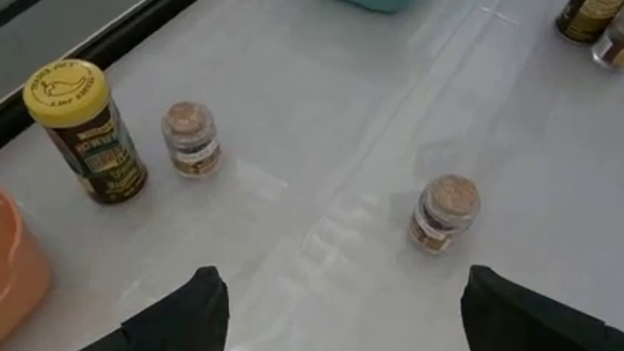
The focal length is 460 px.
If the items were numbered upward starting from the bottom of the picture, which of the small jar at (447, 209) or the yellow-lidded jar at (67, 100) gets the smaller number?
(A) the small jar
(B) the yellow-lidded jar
A
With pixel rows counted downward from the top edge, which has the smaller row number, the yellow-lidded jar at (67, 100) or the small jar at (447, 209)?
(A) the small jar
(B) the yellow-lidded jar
B
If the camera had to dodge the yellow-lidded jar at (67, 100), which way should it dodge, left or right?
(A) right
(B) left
A
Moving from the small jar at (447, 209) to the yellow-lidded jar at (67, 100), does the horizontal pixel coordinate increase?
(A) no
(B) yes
A
